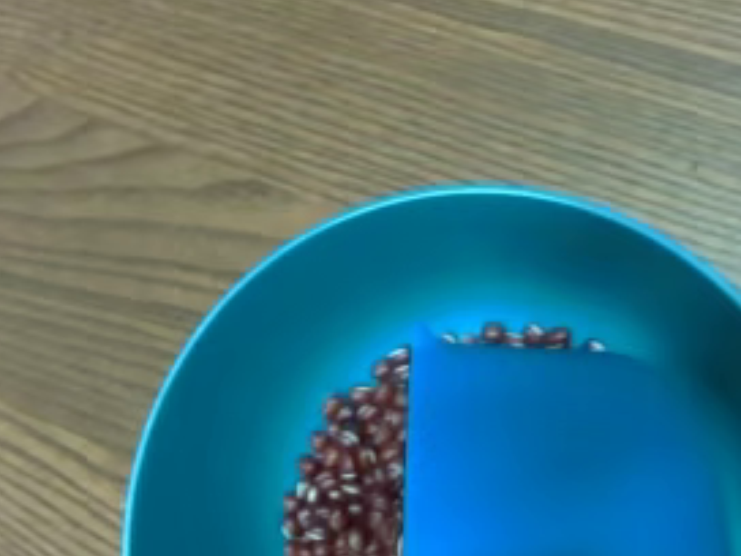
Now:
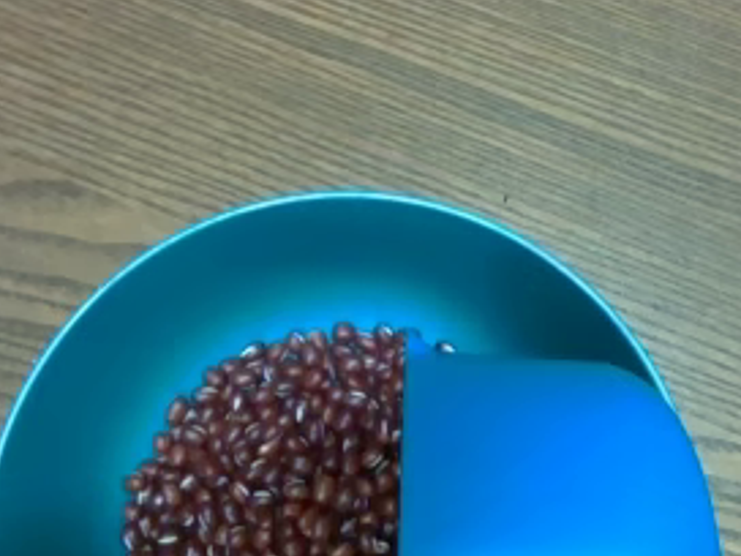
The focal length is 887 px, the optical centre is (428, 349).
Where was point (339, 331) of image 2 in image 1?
[488, 331]
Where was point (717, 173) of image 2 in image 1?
out of view
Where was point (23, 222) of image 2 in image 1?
[220, 222]
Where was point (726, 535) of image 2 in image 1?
out of view
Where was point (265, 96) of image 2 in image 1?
[438, 79]
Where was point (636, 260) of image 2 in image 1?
out of view
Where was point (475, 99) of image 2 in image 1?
[660, 58]
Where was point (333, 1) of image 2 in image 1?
out of view
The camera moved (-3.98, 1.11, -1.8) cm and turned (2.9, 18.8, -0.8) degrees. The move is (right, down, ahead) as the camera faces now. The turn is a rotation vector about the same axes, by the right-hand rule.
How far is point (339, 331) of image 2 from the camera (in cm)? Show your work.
Same point in image 1: (488, 331)
Lens distortion: small
With the camera's turn undone = (488, 331) rotated by (-2.9, -18.8, 0.8) degrees = (191, 375)
Parallax in x = 191 - 339 = -148 px
Pixels from centre = 191 - 428 = -237 px
Depth = (focal length · move right - pixels from centre · move ahead) / parallax = (887 · (-3.98) - (-237) · (-1.8)) / (-148) = (-3530.26 - 426.6) / (-148) = -3956.86 / (-148) = 26.7 cm
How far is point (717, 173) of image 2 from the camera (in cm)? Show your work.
Same point in image 1: out of view, so can't triangulate
Depth ≈ 33.7 cm
